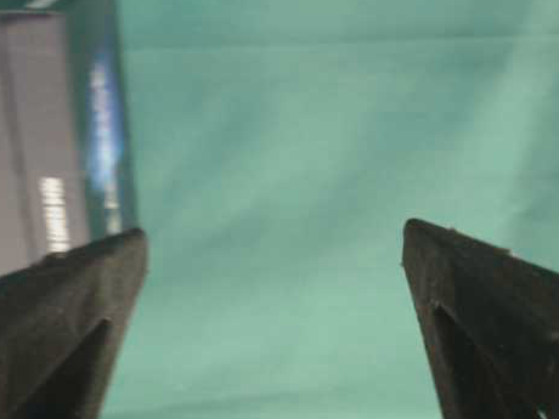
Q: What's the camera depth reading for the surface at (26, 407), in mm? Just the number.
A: 121
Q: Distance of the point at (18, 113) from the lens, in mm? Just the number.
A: 276
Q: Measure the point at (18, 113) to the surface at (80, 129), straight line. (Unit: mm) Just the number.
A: 23
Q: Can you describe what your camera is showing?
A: A creased green cloth-like surface fills most of the view, with a dark grey box-like object with pale markings at the left and two dark gripper fingers in the lower corners.
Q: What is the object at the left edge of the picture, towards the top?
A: It is a blurry, dark grey, box-like object with pale markings and a dark green and blue strip along its side.
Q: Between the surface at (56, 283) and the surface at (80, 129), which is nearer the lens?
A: surface at (56, 283)
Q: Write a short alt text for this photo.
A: Two dark gripper fingers over a green surface, with a blurry grey object at the left edge.
